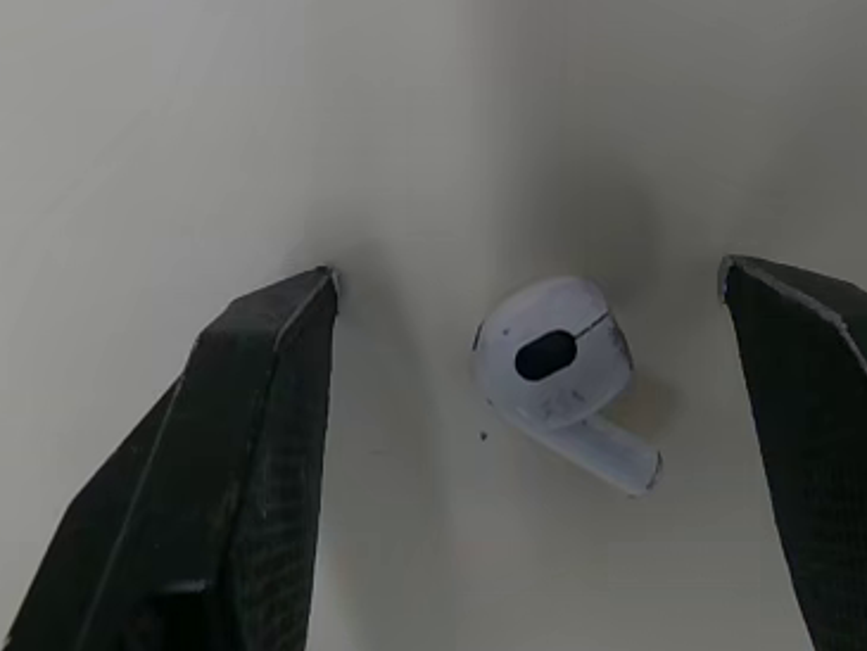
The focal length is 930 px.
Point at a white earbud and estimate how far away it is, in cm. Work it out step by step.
Pixel: (554, 355)
Edge pixels: (518, 292), (613, 483)
Size in pixels = √((613 − 518)² + (483 − 292)²) = 213 px
Real size ≈ 2.4 cm
Depth = focal length × real size ÷ size in pixels = 930 × 2.4 ÷ 213 = 10.5 cm
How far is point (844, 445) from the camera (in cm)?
7.4
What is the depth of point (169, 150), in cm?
9.6
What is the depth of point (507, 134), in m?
0.10
